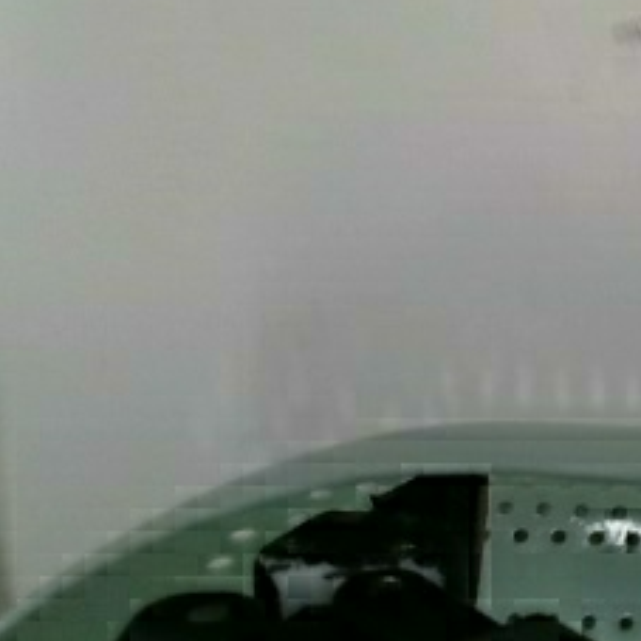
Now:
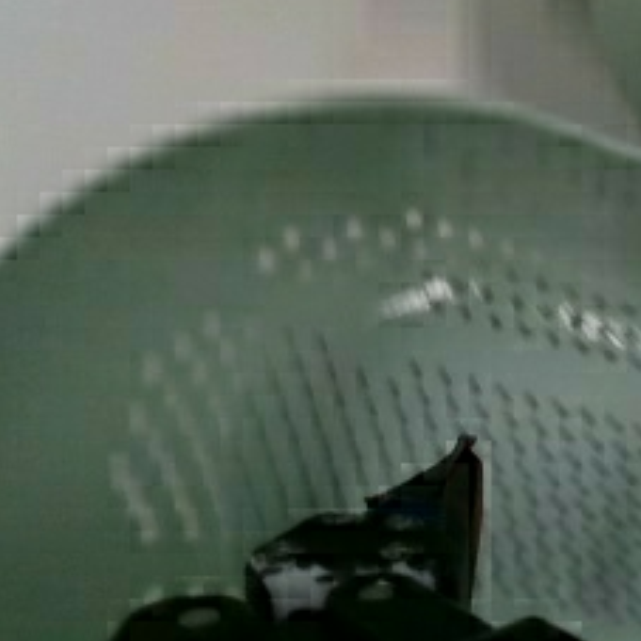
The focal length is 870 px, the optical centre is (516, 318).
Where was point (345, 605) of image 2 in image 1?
on the gripper
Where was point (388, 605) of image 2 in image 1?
on the gripper
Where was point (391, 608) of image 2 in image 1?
on the gripper
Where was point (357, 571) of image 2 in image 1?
on the gripper
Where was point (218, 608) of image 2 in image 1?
on the gripper
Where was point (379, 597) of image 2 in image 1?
on the gripper
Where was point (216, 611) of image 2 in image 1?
on the gripper
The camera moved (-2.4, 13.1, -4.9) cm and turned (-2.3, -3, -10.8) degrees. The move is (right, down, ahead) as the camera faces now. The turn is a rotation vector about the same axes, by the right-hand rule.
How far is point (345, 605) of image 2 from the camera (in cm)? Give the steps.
Match in image 1: it moves with the camera, so can't triangulate
Depth ≈ 9.9 cm
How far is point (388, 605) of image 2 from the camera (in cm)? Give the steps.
Match in image 1: it moves with the camera, so can't triangulate
Depth ≈ 9.8 cm
